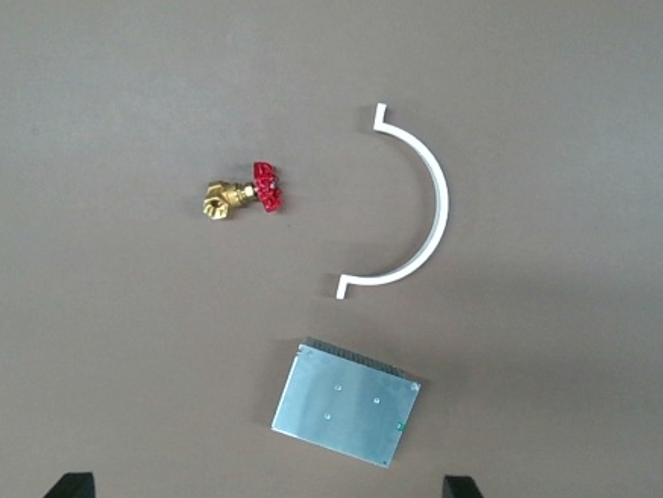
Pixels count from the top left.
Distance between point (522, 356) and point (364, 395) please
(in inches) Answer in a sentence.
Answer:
The actual distance between point (522, 356) and point (364, 395) is close to 7.0 inches.
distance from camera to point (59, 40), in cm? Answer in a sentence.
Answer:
Along the camera's viewing axis, point (59, 40) is 59.9 centimeters out.
